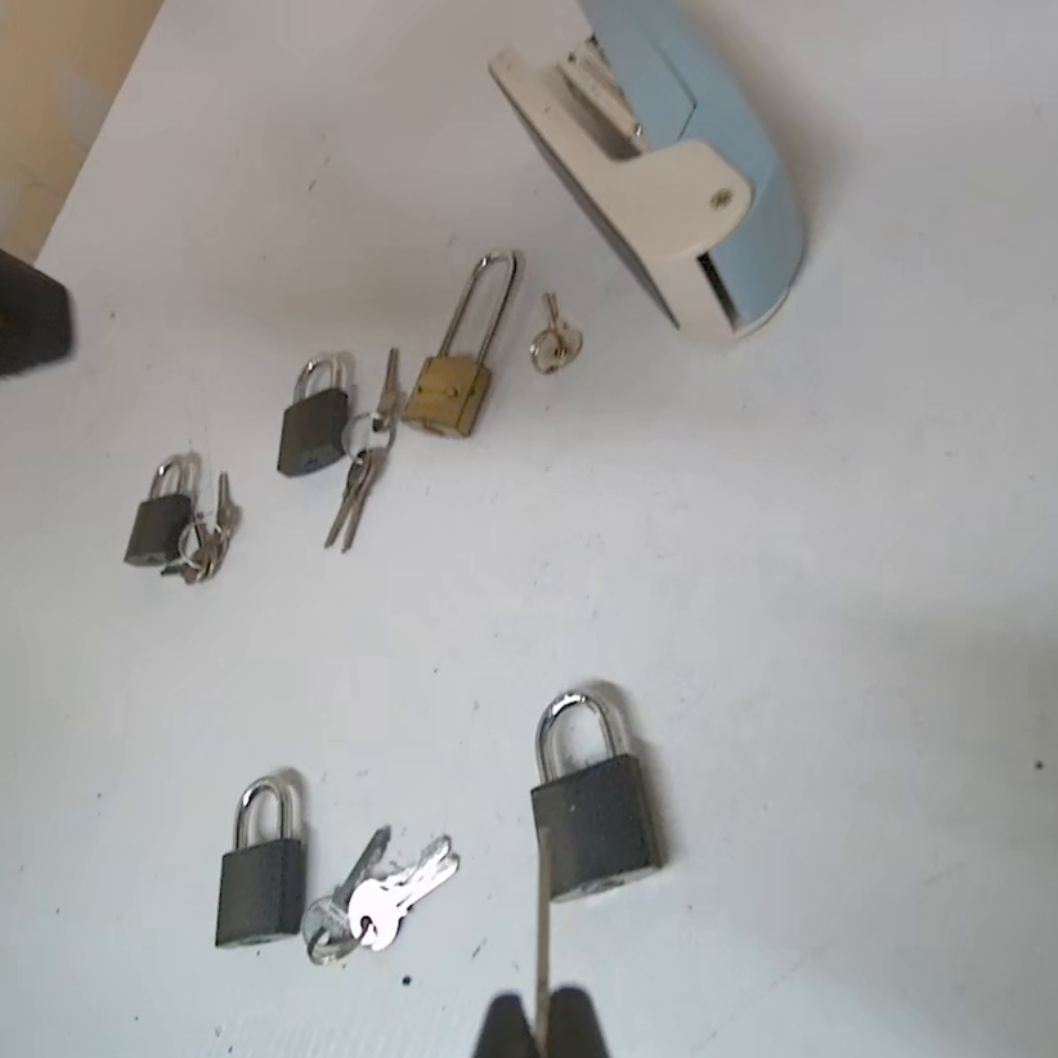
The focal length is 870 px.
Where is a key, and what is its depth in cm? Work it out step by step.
Position in the image: (379, 905)
Opposite edges: (357, 933), (446, 835)
Size in pixels = sqrt((446 - 357)**2 + (933 - 835)**2) = 132 px
Physical size ~ 4.0 cm
Distance from the camera = focal length * physical size / size in pixels = 870 * 4.0 / 132 = 26.4 cm
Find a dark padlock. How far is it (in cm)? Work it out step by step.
Position in the image: (165, 514)
Opposite edges: (148, 566), (184, 454)
Size in pixels = sqrt((184 - 148)**2 + (566 - 454)**2) = 118 px
Physical size ~ 5.6 cm
Distance from the camera = focal length * physical size / size in pixels = 870 * 5.6 / 118 = 41.3 cm
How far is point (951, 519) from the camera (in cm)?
21.5
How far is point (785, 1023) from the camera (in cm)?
19.6
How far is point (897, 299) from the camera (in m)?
0.24
